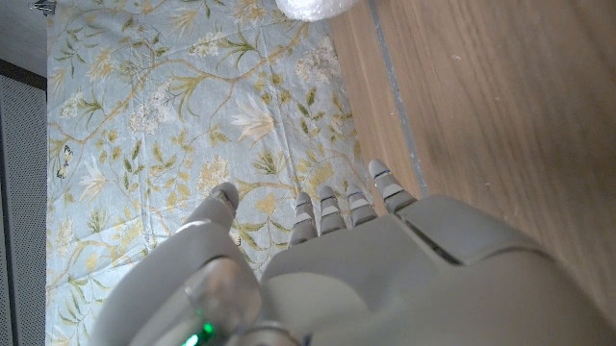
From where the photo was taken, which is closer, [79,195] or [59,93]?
[79,195]

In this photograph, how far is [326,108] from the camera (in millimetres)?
503

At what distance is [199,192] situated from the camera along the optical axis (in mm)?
462

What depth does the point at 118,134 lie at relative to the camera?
1.748ft

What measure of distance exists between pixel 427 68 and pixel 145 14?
2.611 feet

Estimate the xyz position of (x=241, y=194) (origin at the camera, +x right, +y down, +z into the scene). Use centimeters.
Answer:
(-13.3, 3.2, 45.7)

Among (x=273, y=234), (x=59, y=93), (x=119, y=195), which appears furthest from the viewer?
(x=59, y=93)

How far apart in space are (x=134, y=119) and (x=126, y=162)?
0.102 metres

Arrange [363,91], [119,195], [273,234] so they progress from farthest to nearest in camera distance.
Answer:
[119,195] > [273,234] > [363,91]

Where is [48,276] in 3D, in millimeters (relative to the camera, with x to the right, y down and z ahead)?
(-628, 222, 528)

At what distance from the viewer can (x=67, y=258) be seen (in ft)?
1.701

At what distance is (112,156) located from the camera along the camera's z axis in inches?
20.68

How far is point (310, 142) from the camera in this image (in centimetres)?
48.6

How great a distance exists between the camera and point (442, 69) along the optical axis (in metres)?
0.164

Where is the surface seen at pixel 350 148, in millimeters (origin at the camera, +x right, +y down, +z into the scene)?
(108, -63, 489)

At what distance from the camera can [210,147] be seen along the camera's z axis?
48.3 cm

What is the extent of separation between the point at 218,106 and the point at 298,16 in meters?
0.339

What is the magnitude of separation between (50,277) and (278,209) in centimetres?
59.5

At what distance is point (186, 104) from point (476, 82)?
1.826 feet

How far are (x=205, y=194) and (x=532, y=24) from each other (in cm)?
49.0

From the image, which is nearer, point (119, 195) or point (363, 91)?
point (363, 91)

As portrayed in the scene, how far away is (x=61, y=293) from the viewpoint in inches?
19.95

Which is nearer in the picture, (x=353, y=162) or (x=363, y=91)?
(x=363, y=91)
